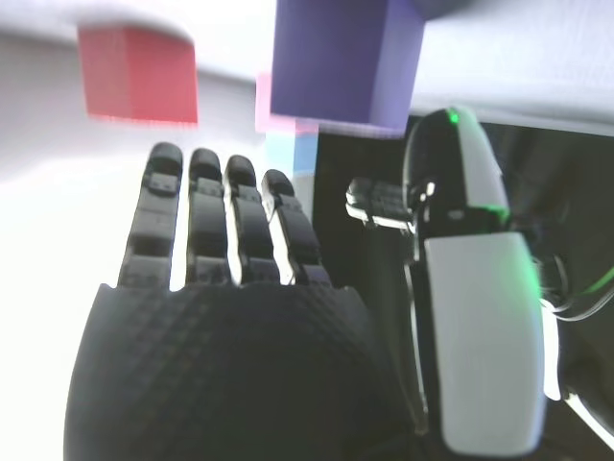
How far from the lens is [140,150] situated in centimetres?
39.6

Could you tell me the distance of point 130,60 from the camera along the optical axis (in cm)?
19.0

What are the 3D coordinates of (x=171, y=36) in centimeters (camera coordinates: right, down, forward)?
(-9.5, -14.6, 20.3)

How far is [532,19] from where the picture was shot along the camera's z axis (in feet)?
0.382

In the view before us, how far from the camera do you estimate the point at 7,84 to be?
0.276 m

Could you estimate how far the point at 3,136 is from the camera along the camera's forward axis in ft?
0.946

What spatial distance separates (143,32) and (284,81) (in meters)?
0.136

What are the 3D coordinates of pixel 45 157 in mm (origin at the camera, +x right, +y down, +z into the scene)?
(-290, -99, 320)

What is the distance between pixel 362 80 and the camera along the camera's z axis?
11.5 centimetres

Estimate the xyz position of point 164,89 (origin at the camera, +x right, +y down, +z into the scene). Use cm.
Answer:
(-10.3, -11.3, 21.3)

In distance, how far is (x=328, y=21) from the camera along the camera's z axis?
0.114 m

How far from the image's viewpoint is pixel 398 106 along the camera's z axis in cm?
12.6

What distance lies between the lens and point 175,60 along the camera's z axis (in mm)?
212
